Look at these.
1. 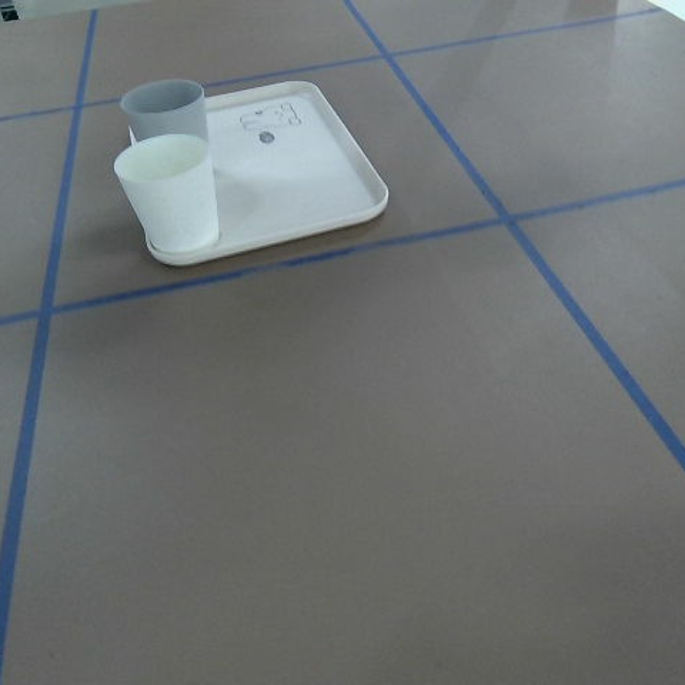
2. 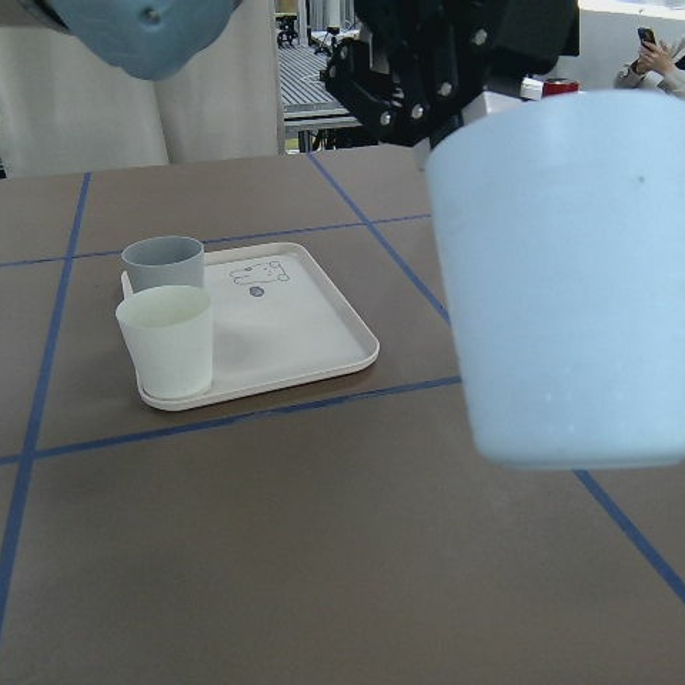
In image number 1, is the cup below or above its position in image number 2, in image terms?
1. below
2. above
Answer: 2. above
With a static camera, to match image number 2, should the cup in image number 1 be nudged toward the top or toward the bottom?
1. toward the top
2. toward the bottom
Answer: 2. toward the bottom
